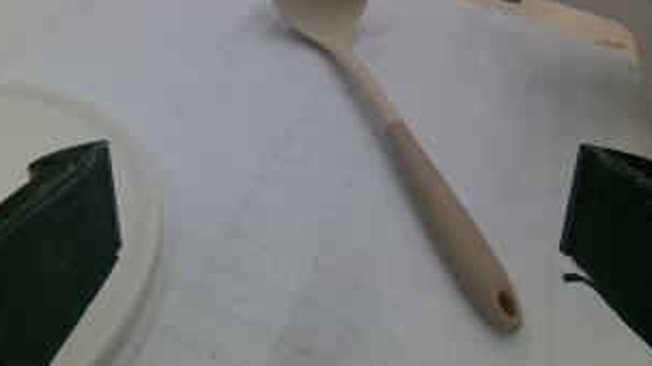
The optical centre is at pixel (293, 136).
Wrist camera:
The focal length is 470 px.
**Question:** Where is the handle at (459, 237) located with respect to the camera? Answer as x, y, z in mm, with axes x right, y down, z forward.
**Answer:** 86, 53, 242

